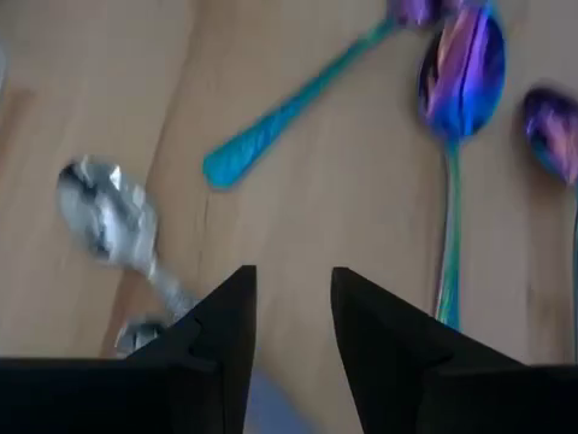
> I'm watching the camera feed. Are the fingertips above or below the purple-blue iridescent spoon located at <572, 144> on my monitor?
Below
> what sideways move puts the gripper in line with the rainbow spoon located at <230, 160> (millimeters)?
Left by 27 mm
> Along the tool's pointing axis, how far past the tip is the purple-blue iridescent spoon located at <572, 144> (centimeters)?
9.2 cm
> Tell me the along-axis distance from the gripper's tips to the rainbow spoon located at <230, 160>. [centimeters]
9.3 cm
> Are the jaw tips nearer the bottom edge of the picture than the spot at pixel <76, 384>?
No
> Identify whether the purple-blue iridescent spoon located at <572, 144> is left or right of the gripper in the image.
Right
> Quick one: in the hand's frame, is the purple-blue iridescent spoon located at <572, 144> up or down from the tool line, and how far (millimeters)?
Up by 27 mm
